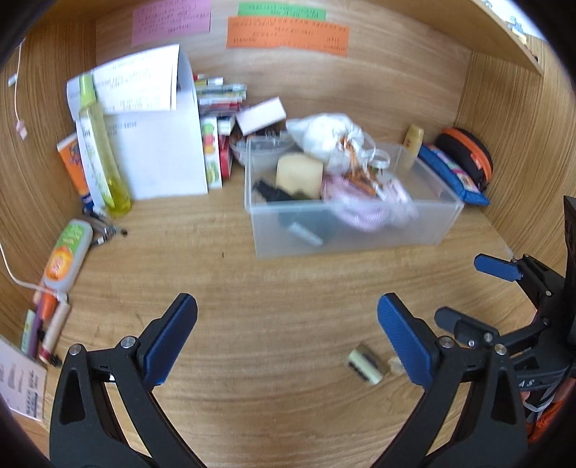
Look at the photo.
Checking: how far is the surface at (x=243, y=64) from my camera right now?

about 0.288 metres

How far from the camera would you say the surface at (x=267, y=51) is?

about 0.276 metres

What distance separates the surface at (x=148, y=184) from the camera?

about 0.282 metres

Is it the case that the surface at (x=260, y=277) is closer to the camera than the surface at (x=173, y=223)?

yep

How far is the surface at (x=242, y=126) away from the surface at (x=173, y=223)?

about 0.172 metres

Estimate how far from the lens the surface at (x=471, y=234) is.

about 0.295 metres

